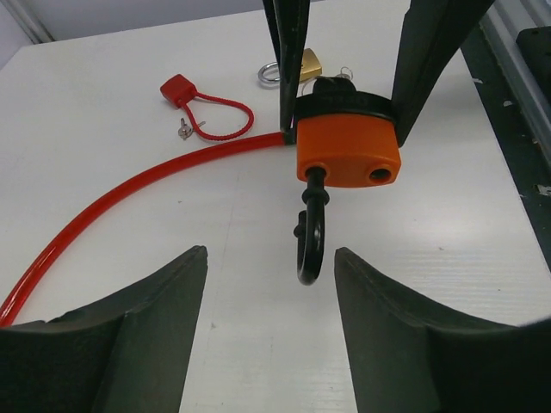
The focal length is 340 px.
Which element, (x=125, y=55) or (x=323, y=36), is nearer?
(x=323, y=36)

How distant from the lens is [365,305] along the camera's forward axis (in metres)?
0.10

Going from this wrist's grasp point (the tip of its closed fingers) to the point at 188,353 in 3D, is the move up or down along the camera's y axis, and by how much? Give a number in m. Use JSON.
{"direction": "down", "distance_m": 0.033}

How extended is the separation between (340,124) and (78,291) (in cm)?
26.8

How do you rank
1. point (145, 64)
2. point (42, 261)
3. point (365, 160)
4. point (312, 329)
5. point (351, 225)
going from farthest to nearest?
point (145, 64)
point (42, 261)
point (351, 225)
point (312, 329)
point (365, 160)

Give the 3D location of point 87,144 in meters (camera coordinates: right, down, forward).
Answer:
(-0.231, -0.081, 0.403)

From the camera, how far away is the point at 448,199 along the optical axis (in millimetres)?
273

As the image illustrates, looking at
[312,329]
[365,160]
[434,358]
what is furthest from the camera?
[312,329]

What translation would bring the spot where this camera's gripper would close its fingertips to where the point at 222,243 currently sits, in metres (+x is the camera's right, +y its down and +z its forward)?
(-0.043, 0.009, 0.139)

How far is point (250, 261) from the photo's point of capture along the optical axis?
0.27 meters

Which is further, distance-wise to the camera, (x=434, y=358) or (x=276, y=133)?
(x=276, y=133)

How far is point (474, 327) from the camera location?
0.06 m

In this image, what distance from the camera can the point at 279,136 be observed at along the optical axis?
1.096ft

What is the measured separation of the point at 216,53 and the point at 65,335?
48.2cm

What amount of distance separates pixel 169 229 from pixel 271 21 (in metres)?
0.21

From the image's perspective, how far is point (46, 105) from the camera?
472mm

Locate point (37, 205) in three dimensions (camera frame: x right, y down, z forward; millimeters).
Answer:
(-259, -6, 357)

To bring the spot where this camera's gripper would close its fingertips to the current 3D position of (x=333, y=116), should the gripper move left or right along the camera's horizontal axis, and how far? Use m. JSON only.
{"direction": "right", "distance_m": 0.028}

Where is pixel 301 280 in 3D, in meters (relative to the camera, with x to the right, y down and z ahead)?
(0.009, 0.026, 0.123)

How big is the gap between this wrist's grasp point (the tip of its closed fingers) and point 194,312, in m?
0.04

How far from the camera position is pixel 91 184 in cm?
36.0

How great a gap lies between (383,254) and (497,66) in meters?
0.28

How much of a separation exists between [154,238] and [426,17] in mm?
264

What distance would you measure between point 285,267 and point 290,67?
167 mm

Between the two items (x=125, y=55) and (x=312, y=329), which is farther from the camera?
(x=125, y=55)

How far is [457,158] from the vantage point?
29.4 cm

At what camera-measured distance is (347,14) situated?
0.46 metres
